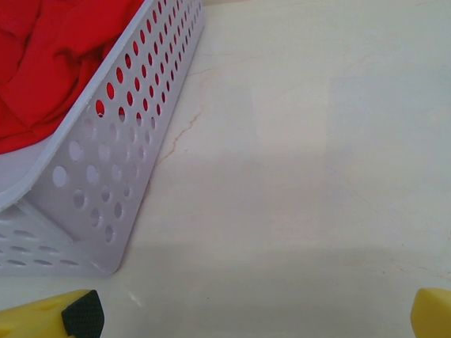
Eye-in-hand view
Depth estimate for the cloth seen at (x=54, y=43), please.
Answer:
~22.7 cm.
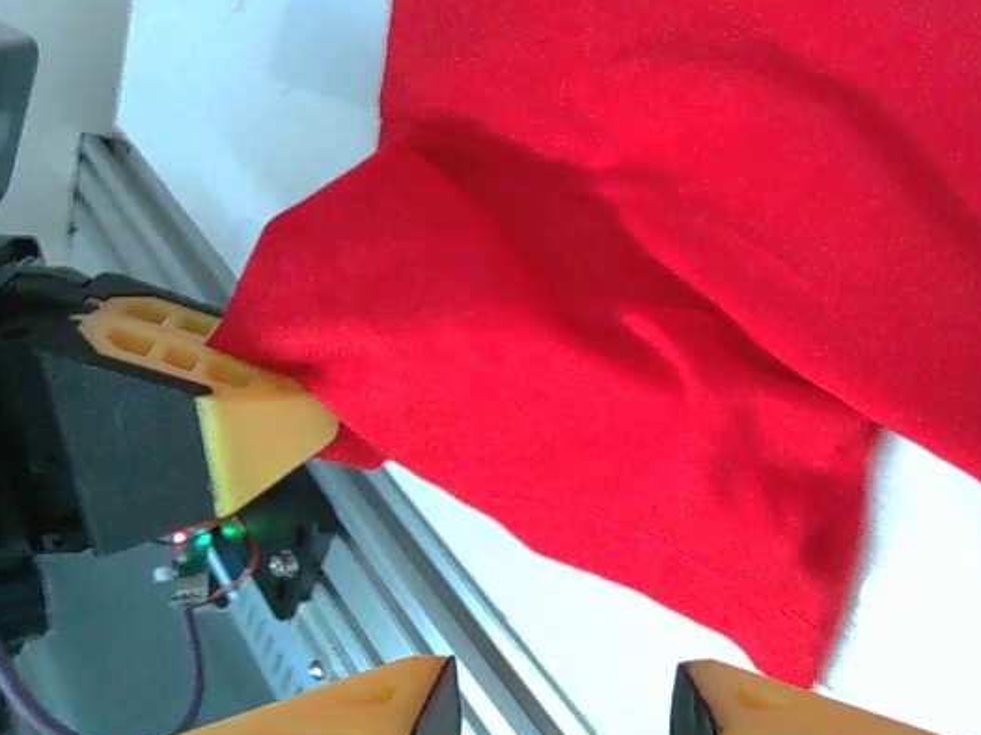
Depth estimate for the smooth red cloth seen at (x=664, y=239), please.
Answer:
~18.8 cm.
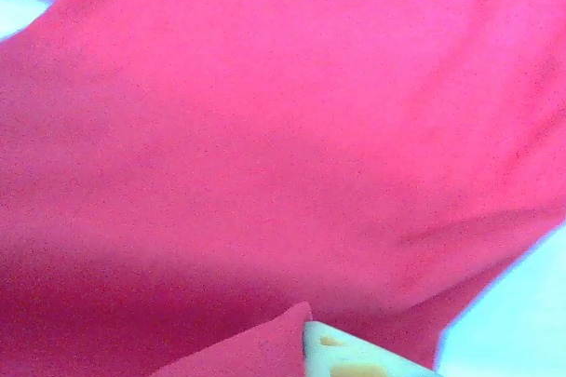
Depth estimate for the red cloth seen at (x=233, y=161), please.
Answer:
~24.5 cm.
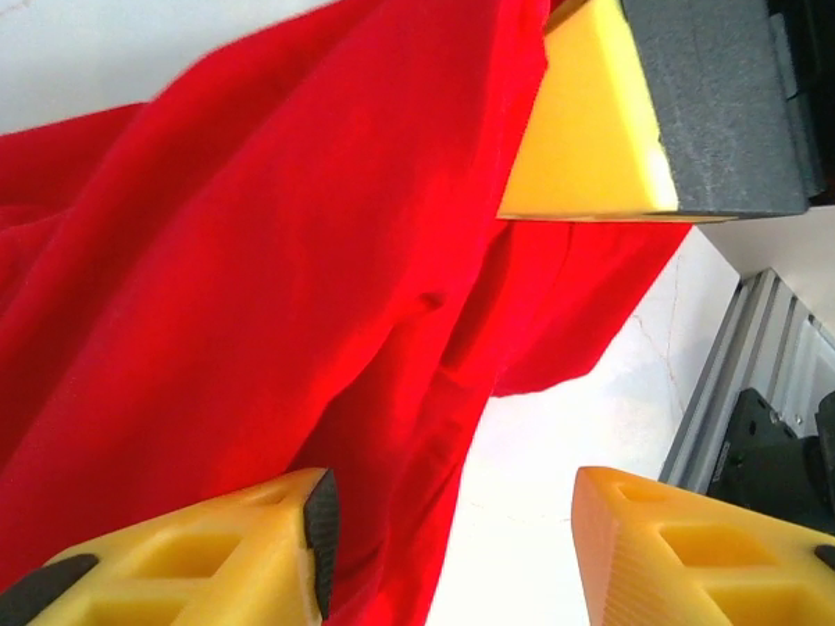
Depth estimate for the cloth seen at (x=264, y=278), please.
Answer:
~9.1 cm.
